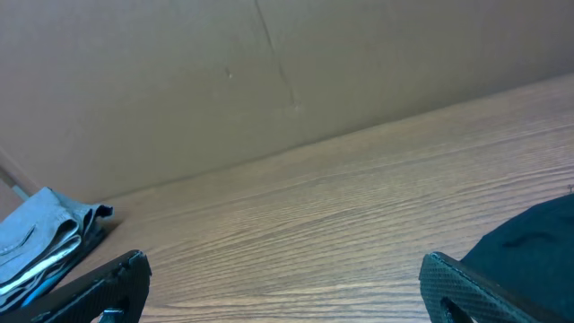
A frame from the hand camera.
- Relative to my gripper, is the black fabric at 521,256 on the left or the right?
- right
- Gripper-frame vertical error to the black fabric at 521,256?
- 0.108 m down
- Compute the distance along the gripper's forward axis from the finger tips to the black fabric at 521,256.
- 0.122 m
